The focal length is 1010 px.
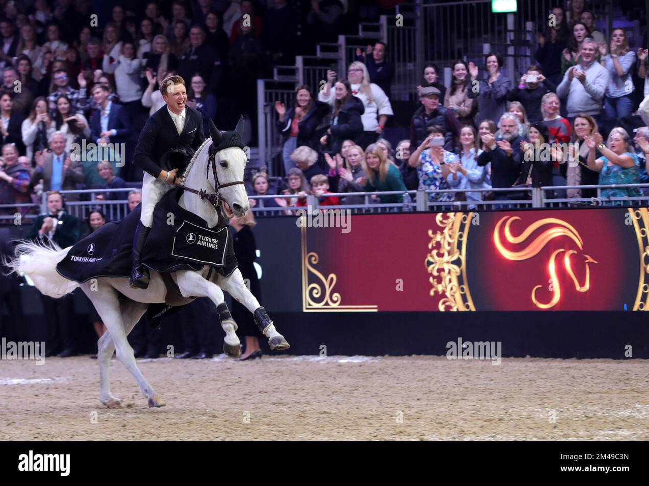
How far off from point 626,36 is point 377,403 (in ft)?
21.2

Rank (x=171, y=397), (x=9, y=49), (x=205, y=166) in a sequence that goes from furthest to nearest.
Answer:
(x=9, y=49)
(x=171, y=397)
(x=205, y=166)

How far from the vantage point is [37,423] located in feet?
28.7

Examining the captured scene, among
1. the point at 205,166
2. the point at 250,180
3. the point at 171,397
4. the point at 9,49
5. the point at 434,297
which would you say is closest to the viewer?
the point at 205,166

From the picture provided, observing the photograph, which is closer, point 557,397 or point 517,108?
point 557,397

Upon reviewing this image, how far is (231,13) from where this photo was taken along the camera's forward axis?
55.6 feet

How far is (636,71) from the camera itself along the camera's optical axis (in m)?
12.7

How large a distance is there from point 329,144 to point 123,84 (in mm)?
4328

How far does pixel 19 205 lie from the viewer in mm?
14317

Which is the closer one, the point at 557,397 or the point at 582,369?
the point at 557,397

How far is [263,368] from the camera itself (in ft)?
40.7

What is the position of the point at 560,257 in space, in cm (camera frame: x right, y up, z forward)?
(277, -18, 1188)

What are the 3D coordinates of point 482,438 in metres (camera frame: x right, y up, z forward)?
(1.15, -1.43, 7.41)

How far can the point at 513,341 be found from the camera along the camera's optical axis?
480 inches

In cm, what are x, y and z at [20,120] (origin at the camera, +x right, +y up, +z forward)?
(-506, 204, 1689)

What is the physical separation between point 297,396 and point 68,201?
6224 millimetres

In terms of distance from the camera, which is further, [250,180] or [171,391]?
[250,180]

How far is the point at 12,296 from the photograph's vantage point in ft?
47.2

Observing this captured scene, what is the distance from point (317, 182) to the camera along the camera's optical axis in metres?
13.1

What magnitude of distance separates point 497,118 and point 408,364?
11.9 ft

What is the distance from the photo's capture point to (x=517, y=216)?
1210 cm

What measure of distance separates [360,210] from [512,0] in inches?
164

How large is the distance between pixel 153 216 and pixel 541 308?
5.23 metres
